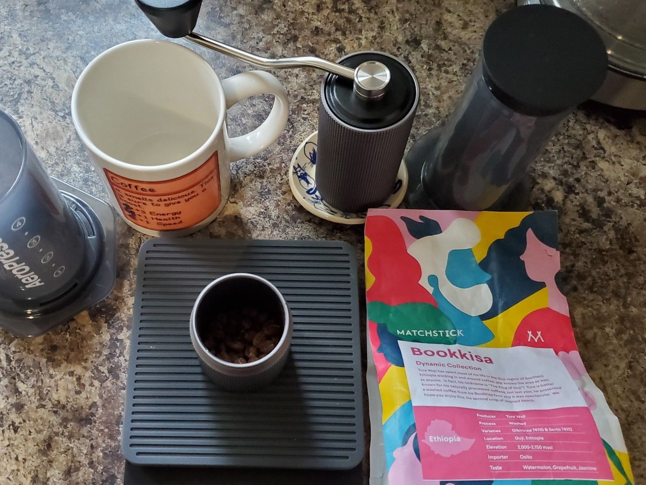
[INFO] line length the digital kitchen scale at (244,434) to the hand coffee grinder at (345,90): 194 millimetres
[INFO] the digital kitchen scale at (244,434) depth estimate: 476 millimetres
[INFO] sensor-to-black jar lid at (543,59) distance: 437 millimetres
[INFO] distance from camera to the hand coffee grinder at (345,90): 469 millimetres
[INFO] depth at point (624,286): 530 millimetres
[INFO] point (632,192) distance to camera: 554 millimetres
[INFO] point (189,253) camera range: 521 millimetres
[INFO] camera range to point (64,409): 505 millimetres
